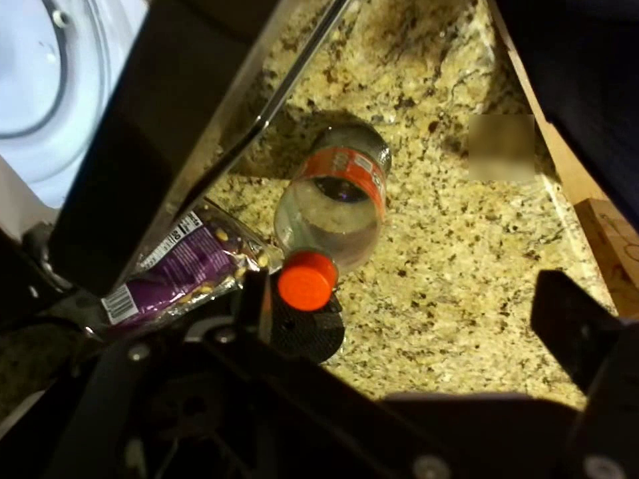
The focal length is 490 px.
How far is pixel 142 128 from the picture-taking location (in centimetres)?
15.9

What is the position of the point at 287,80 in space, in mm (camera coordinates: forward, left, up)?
(341, 23, 112)

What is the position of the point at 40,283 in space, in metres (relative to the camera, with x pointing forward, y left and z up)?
(0.194, 0.112, -0.017)

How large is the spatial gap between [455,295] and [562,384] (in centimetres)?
16.7

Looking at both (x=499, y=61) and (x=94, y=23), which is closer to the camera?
(x=94, y=23)

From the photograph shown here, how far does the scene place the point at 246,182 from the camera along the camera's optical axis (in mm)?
493

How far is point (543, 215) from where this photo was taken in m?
0.460

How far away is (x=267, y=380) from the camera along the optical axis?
91 millimetres

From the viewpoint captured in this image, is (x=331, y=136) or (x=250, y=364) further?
(x=331, y=136)

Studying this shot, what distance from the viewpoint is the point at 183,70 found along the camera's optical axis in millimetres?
150

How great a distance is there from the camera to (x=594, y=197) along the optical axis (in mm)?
1336

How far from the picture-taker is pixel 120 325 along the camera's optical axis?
1.404 feet

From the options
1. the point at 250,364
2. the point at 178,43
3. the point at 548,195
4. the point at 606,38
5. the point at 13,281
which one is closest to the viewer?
the point at 250,364

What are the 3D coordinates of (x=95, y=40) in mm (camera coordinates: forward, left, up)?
(364, 168, 149)

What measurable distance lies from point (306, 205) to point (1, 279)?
0.559ft

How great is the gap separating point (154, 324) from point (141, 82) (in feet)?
1.108

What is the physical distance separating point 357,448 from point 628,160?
1.235ft

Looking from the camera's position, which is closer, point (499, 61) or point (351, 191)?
point (351, 191)

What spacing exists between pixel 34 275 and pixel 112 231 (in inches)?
1.67

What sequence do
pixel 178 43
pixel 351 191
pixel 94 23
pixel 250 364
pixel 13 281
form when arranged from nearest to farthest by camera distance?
pixel 250 364 → pixel 178 43 → pixel 13 281 → pixel 351 191 → pixel 94 23

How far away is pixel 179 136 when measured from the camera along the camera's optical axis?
158 mm

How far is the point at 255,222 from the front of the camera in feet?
1.680

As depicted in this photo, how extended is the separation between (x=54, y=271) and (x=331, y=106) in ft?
1.001
